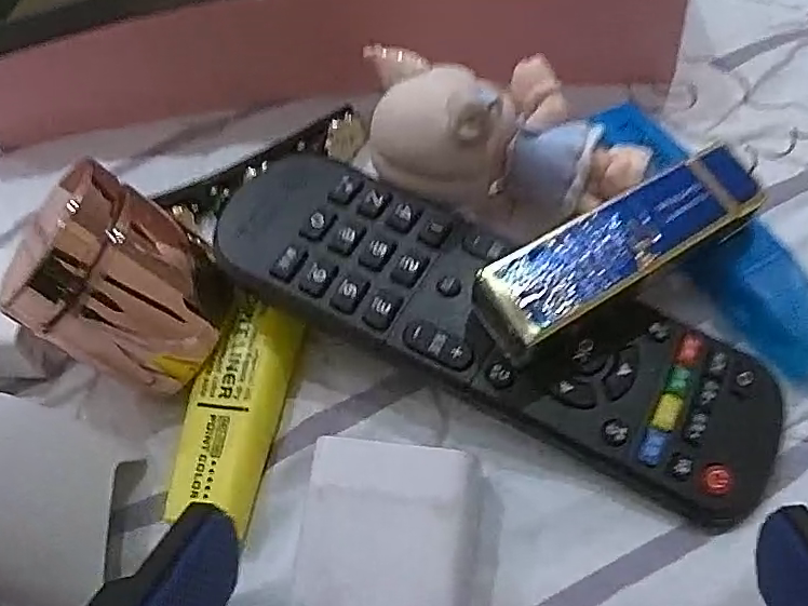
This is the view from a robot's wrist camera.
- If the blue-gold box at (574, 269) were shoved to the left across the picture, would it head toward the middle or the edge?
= the middle
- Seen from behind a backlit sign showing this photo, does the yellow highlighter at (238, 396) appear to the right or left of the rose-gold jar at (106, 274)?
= left
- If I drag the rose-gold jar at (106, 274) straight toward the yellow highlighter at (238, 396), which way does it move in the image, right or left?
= right
